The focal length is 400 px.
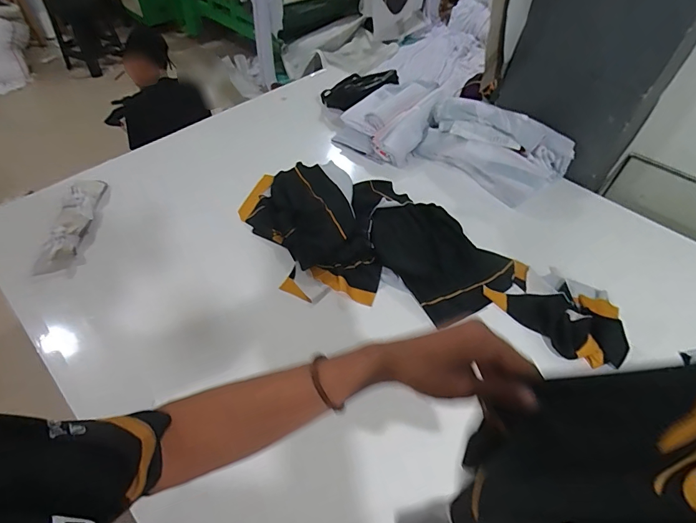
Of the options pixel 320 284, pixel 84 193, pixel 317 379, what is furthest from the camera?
pixel 84 193

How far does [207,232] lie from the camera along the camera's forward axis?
0.91m

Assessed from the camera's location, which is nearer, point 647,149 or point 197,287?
point 197,287

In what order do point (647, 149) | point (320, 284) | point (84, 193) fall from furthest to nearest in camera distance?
point (647, 149)
point (84, 193)
point (320, 284)

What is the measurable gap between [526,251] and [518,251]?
1.8cm

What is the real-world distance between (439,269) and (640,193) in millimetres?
714

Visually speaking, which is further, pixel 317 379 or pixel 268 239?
pixel 268 239

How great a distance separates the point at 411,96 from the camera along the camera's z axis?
112.7 cm

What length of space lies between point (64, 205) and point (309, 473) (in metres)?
0.84

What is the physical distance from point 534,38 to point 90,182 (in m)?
1.16

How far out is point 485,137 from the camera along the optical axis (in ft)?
3.33

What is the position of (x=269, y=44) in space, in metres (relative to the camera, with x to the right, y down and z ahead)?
(-0.490, -1.336, 2.499)

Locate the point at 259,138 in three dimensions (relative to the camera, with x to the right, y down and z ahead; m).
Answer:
(-0.288, -0.397, 1.297)

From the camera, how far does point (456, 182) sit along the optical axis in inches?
41.95

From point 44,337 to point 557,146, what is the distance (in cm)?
120.8

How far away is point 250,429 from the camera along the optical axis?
1.196ft

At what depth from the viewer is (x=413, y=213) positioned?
925mm

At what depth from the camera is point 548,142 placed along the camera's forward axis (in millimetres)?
997

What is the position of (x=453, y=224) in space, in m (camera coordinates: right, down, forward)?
(0.232, -0.080, 0.907)

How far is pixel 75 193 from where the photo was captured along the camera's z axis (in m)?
0.96

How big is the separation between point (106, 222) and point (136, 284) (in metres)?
0.19

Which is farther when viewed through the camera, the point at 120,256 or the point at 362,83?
the point at 362,83

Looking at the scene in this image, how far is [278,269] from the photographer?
864 mm
